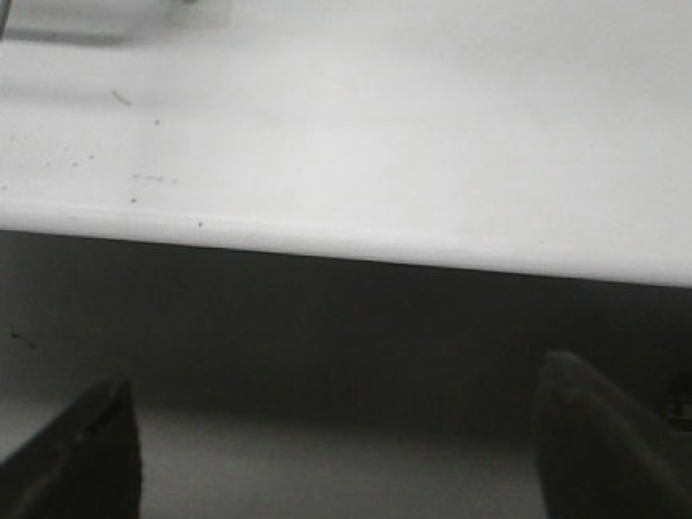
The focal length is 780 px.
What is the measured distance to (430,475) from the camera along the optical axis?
992mm

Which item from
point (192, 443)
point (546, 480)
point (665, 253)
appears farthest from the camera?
point (192, 443)

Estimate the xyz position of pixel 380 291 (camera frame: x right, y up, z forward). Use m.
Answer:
(0.045, -0.042, 1.044)

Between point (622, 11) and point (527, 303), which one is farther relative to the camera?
point (527, 303)

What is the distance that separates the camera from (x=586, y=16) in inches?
14.02

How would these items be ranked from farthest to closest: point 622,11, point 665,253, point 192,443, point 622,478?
point 192,443 → point 622,11 → point 665,253 → point 622,478

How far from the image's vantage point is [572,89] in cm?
34.8

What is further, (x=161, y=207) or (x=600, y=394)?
(x=161, y=207)

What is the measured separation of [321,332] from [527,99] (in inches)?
28.14

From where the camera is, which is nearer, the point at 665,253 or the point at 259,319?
the point at 665,253

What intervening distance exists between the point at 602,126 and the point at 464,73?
6.4 cm

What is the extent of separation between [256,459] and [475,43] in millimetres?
757

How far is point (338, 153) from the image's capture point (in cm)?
34.4

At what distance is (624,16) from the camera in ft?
1.17

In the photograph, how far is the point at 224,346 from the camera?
1.03 meters

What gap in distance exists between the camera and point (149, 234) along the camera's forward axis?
34.0cm

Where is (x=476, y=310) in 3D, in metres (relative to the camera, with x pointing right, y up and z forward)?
(0.171, -0.066, 1.035)

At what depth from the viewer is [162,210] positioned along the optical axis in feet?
1.11

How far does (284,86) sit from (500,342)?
73.4 centimetres

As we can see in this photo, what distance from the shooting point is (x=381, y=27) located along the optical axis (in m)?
0.36

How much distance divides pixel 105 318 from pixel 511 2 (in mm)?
817

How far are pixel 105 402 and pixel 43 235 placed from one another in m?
0.27

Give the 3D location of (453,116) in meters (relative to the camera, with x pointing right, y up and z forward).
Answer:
(0.048, 0.064, 0.347)
